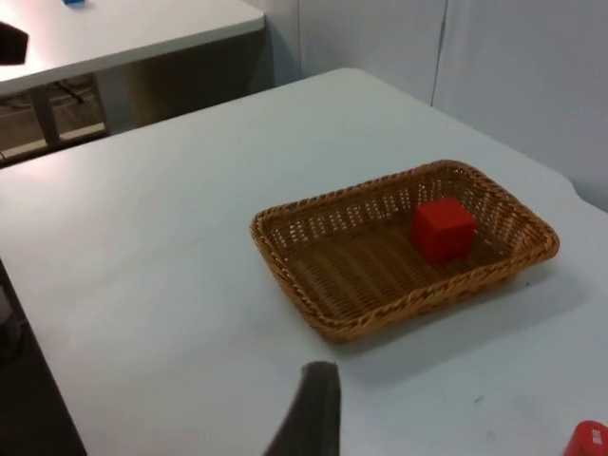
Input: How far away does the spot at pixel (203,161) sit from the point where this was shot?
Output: About 848 mm.
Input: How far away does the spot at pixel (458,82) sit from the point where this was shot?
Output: About 913 mm.
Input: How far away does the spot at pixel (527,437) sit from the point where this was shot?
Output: About 507 mm.
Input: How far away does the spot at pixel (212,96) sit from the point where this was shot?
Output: About 1614 mm.
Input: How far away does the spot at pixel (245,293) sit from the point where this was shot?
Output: About 640 mm.
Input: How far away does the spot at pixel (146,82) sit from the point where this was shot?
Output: About 1749 mm.
